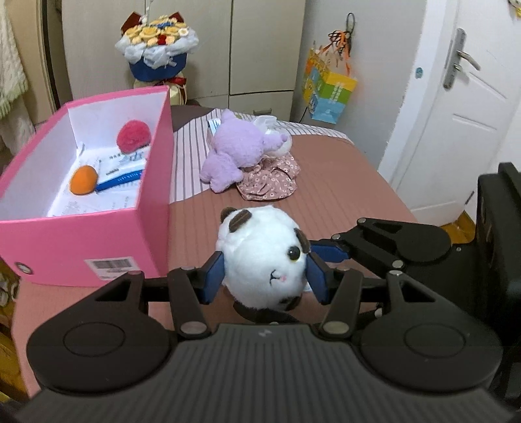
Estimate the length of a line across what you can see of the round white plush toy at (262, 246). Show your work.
Real size ≈ 7.0 cm
Edge pixels: (260, 309), (264, 206)
Apparent size = √((264 − 260)² + (309 − 206)²) = 103 px
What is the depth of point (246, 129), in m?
0.312
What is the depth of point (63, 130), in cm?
29.9
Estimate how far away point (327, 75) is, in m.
0.702
